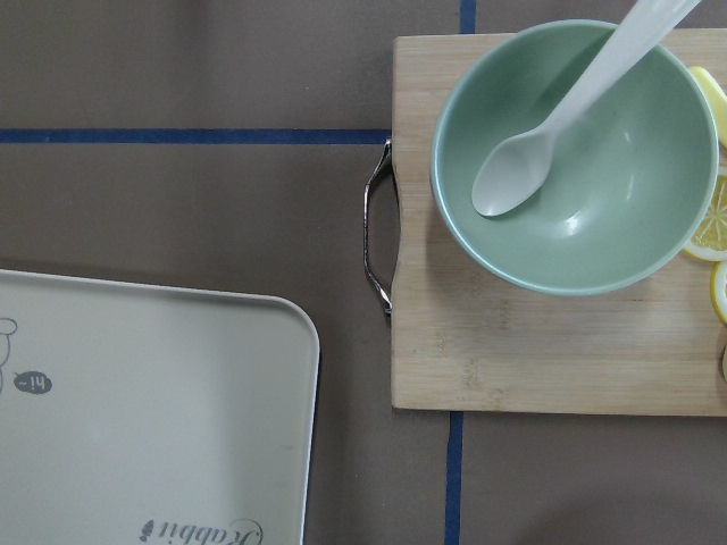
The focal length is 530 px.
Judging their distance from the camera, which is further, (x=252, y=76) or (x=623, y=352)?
(x=252, y=76)

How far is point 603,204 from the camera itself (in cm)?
29.9

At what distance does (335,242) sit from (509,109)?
0.451 feet

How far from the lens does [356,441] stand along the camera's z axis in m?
0.36

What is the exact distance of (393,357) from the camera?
34.2 centimetres

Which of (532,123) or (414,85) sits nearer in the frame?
(532,123)

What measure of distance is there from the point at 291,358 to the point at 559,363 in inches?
6.91

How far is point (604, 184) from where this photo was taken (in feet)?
0.98

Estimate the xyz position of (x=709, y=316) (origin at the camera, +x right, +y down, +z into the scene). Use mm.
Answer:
(214, 28, 326)

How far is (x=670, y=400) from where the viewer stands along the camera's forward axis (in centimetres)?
32.9

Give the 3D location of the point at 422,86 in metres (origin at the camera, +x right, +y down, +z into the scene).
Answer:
(0.036, -0.117, 0.333)

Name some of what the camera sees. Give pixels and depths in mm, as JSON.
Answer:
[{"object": "cutting board", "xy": [546, 340], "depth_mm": 333}, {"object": "green bowl", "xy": [573, 153], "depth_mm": 305}]

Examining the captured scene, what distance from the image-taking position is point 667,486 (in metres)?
0.34

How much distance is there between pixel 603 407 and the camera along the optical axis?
33.3 centimetres

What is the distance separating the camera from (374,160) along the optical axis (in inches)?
13.84

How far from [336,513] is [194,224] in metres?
0.22

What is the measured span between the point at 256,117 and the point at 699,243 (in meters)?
0.29

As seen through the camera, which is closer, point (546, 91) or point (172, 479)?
point (546, 91)
